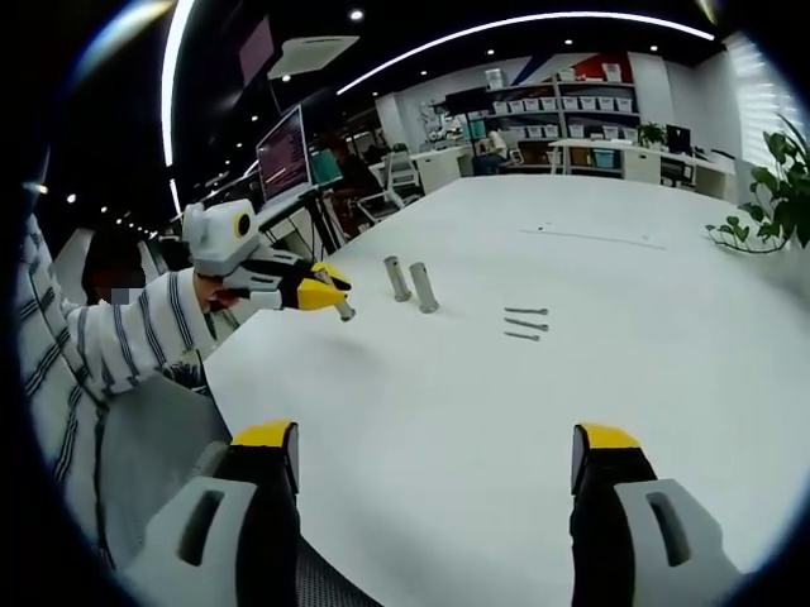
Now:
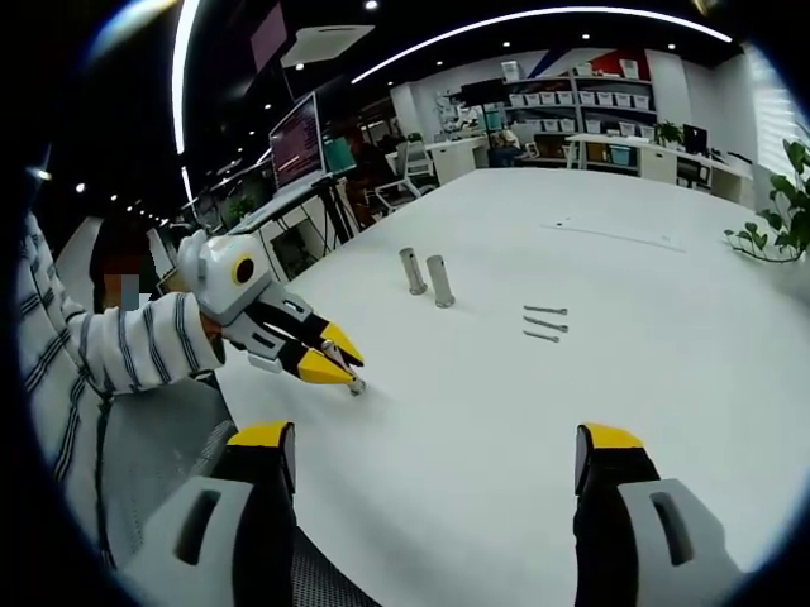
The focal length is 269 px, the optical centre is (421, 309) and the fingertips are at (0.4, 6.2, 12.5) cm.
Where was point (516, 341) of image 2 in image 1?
[499, 343]
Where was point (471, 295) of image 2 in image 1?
[454, 300]
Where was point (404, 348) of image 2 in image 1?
[391, 353]
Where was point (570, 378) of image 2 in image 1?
[552, 376]
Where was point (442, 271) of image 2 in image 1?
[425, 277]
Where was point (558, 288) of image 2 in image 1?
[540, 291]
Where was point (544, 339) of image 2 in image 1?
[525, 338]
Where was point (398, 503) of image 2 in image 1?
[391, 504]
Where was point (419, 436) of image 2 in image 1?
[409, 438]
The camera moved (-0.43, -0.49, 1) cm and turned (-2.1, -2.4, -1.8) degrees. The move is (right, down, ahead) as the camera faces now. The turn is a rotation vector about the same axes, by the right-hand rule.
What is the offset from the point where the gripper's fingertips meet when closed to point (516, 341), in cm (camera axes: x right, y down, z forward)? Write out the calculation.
Same point in image 1: (499, 343)
Lens distortion: small
With the camera's turn undone = (499, 343) rotated by (2.1, 2.4, 1.8) degrees = (510, 336)
Disparity in x = 510 − 516 = -6 px, too small to triangulate
Estimated depth ≈ 26.4 cm
Right of the camera ≈ 9.8 cm
Down from the camera ≈ 3.3 cm
Offset = (right, down, depth) − fingertips = (9.8, 3.3, 26.4) − (0.4, 6.2, 12.5) = (9.4, -2.9, 13.9) cm
Would the fingertips close on that exact spot? no
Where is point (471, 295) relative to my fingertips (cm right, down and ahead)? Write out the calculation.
Same point in image 1: (454, 300)
Lens distortion: small
With the camera's turn undone = (454, 300) rotated by (2.1, 2.4, 1.8) degrees = (466, 291)
Disparity in x = 466 − 471 = -5 px, too small to triangulate
Estimated depth ≈ 34.7 cm
Right of the camera = (x − centre x) × depth / focal length = (471 − 421) × 34.7 / 269 = 6.4 cm
Down from the camera = (y − centre y) × depth / focal length = (295 − 309) × 34.7 / 269 = -1.8 cm
Offset = (right, down, depth) − fingertips = (6.4, -1.8, 34.7) − (0.4, 6.2, 12.5) = (6.0, -8.0, 22.2) cm
Would the fingertips close on that exact spot? no
